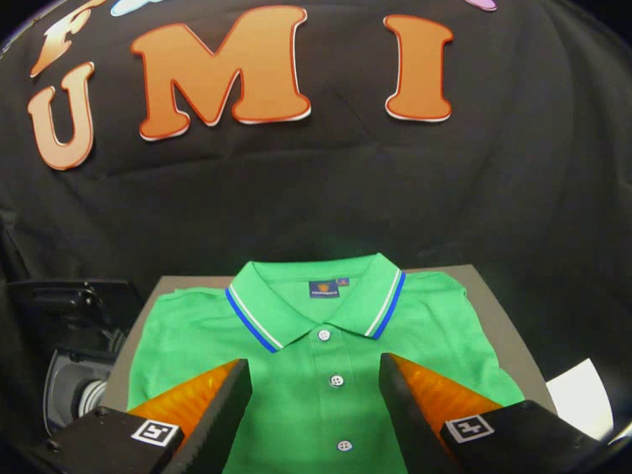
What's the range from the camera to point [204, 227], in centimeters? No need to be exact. 61 centimeters
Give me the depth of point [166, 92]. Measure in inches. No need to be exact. 16 inches
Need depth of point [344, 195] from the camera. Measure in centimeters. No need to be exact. 60 centimeters
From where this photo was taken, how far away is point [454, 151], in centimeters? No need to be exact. 54 centimeters
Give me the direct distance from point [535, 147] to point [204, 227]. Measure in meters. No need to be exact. 0.91 meters
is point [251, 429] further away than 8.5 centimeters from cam Yes
